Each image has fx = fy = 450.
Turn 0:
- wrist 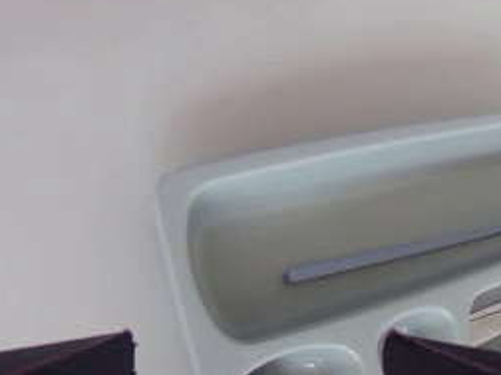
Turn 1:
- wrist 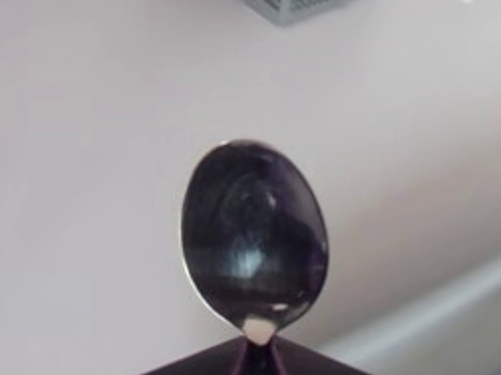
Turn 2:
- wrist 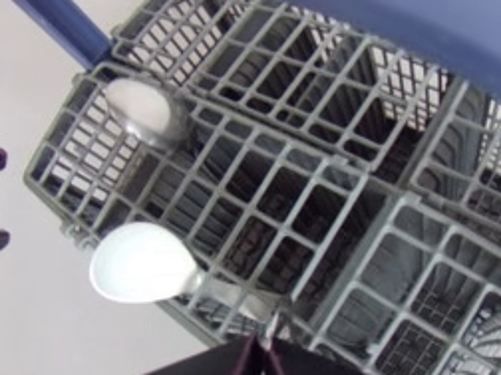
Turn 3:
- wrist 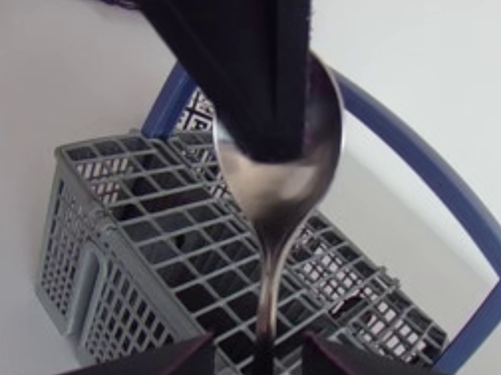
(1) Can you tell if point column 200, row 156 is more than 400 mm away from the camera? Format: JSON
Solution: {"estimate": false}
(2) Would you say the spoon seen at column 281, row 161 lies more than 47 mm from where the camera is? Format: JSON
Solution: {"estimate": true}
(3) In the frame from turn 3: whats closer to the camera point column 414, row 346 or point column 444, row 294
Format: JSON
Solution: {"estimate": "point column 414, row 346"}
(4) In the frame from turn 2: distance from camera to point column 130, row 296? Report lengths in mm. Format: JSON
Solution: {"estimate_mm": 130}
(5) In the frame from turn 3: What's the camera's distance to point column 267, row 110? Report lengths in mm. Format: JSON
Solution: {"estimate_mm": 91}
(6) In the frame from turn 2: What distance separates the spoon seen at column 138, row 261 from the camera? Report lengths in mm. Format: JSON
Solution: {"estimate_mm": 130}
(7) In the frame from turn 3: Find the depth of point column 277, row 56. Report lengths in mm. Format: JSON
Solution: {"estimate_mm": 82}
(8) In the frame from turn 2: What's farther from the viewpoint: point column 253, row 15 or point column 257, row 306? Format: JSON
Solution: {"estimate": "point column 253, row 15"}
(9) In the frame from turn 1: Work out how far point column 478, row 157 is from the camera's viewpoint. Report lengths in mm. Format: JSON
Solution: {"estimate_mm": 298}
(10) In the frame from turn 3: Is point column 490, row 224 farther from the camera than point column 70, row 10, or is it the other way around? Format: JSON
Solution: {"estimate": "point column 70, row 10"}
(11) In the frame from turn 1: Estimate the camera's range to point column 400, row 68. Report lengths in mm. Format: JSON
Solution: {"estimate_mm": 339}
